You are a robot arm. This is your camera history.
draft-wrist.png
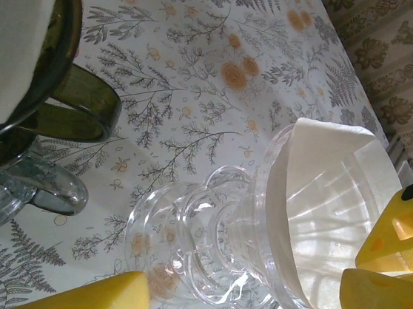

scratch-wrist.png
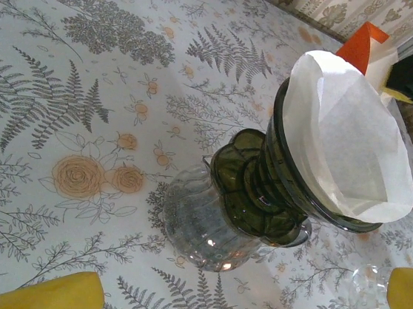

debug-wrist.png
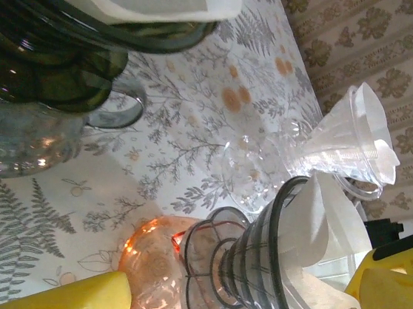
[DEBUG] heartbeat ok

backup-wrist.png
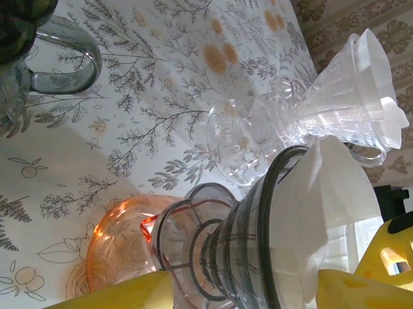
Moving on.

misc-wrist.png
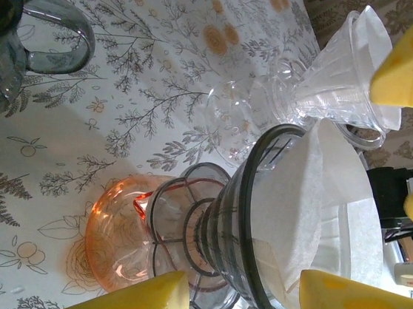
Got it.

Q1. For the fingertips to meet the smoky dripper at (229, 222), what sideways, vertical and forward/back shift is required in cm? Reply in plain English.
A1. 0.6 cm left, 0.5 cm up and 2.7 cm forward from the fingertips.

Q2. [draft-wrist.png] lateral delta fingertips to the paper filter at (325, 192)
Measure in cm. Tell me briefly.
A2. Something like 5.1 cm right.

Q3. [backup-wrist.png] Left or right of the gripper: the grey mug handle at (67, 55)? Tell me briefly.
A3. Hmm, left.

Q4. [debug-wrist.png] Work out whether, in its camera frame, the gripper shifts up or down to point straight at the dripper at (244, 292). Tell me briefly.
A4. Looks like down.

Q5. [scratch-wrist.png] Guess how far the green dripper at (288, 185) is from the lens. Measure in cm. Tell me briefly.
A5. Estimated at 15.6 cm.

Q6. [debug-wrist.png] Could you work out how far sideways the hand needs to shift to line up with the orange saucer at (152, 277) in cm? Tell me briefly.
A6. Roughly 8.1 cm left for the orange saucer at (152, 277).

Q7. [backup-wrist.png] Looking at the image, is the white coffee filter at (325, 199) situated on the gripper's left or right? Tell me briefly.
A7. Easy: right.

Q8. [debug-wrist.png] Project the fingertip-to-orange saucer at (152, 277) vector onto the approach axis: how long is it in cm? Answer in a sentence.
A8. It's 12.5 cm.

